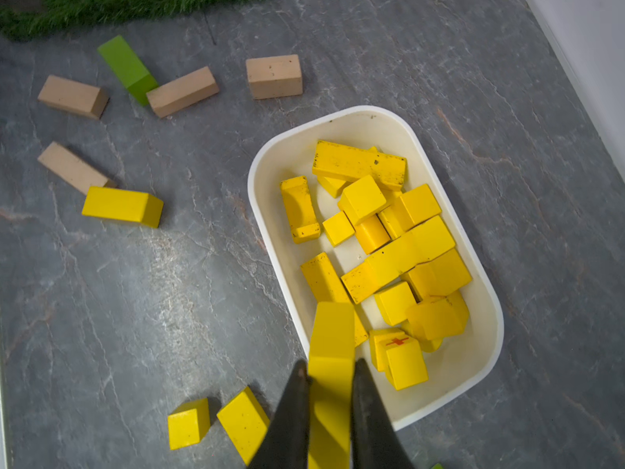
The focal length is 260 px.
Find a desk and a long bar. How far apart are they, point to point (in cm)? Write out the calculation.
Desk: at (150, 304), depth ≈ 26.7 cm
Long bar: at (122, 207), depth ≈ 25.8 cm
Gap in the image plane ≈ 9.4 cm
Depth gap = 26.7 - 25.8 = 0.9 cm
Distance = √(gap in the image plane² + depth gap²) = √(9.4² + 0.9²) = 9.4 cm
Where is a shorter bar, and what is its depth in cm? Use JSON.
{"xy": [244, 422], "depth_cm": 23.8}
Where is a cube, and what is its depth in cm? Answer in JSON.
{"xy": [188, 422], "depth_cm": 22.6}
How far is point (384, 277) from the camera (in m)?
0.250
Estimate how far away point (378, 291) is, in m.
0.277
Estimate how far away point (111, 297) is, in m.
0.267
